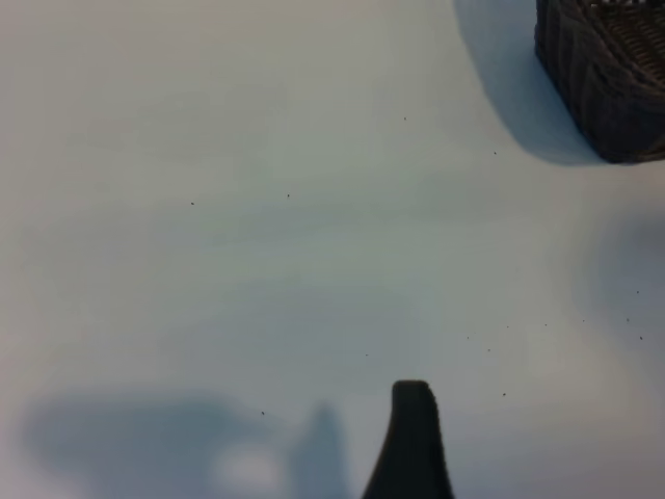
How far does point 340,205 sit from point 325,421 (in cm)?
13.2

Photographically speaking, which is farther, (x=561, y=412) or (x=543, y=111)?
(x=543, y=111)

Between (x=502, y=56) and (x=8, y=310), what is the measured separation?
14.74 inches

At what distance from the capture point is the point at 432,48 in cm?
41.6

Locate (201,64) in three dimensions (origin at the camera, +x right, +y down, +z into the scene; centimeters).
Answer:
(-10.2, -12.6, 39.8)

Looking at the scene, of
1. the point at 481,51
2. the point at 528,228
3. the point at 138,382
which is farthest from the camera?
the point at 481,51

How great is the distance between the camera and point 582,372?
294mm

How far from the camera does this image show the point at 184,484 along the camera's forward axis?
25.9 cm

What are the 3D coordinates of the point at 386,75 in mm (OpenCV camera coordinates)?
(35, -119, 400)

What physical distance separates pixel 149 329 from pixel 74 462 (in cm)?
7.2

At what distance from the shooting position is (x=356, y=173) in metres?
0.355

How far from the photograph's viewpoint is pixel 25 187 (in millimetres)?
339

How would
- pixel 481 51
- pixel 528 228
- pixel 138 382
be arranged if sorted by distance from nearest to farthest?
pixel 138 382 → pixel 528 228 → pixel 481 51

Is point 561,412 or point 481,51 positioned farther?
point 481,51

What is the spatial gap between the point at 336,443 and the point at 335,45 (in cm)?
28.9

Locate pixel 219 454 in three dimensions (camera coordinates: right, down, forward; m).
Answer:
(-0.059, 0.108, 0.266)

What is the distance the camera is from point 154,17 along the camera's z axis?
422 mm

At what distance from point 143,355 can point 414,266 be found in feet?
0.524

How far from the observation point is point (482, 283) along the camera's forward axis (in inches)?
12.53

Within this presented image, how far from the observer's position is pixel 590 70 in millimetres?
347

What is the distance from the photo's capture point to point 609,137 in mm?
356

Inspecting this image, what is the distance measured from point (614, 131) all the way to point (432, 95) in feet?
0.403
